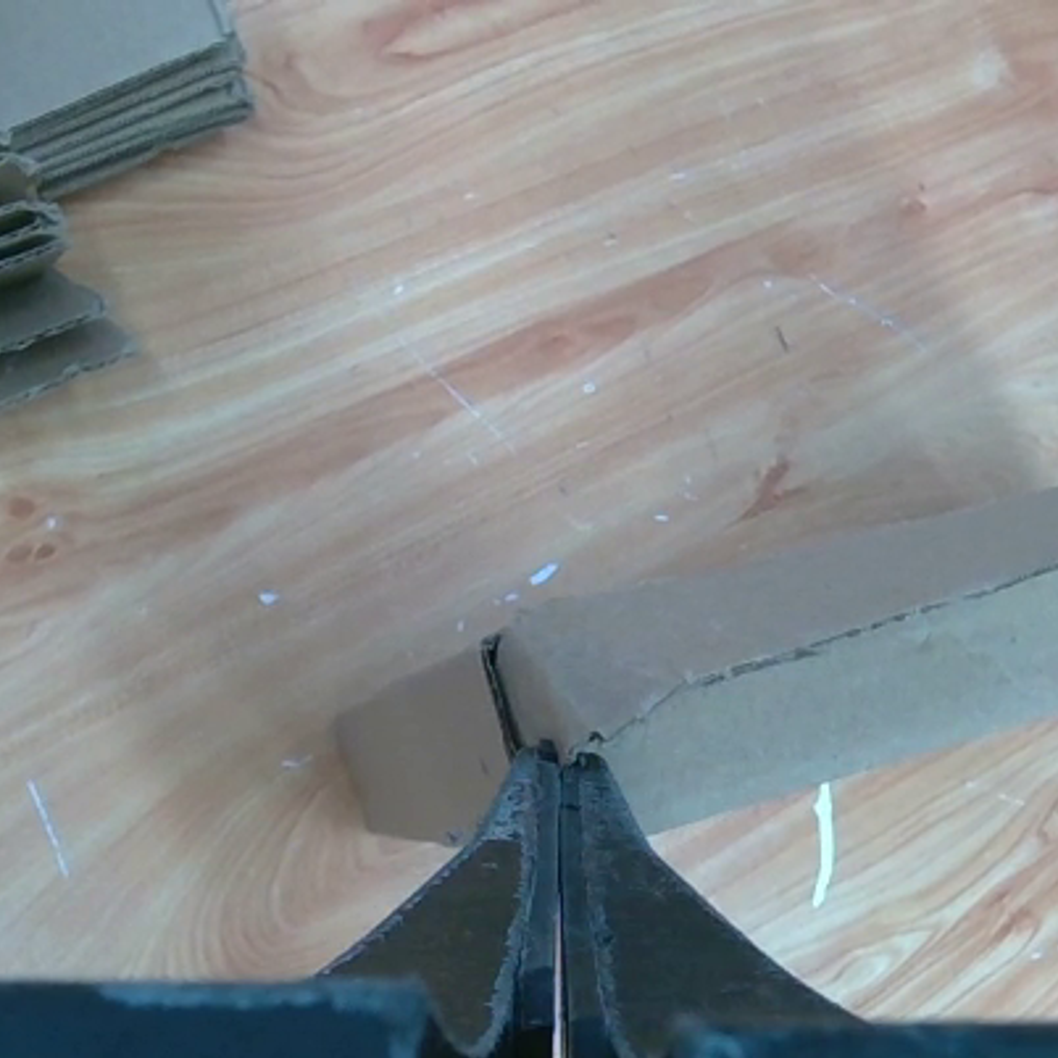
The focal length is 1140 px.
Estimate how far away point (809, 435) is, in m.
0.331
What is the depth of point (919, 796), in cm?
32.5
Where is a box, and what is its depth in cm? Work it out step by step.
Pixel: (964, 632)
Opposite edges: (947, 515), (998, 733)
Apparent size = √((998 − 947)² + (733 − 515)²) = 224 px
Physical size ≈ 3.7 cm
Depth = focal length × physical size / apparent size = 1140 × 3.7 / 224 = 18.8 cm
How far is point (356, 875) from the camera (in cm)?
27.0
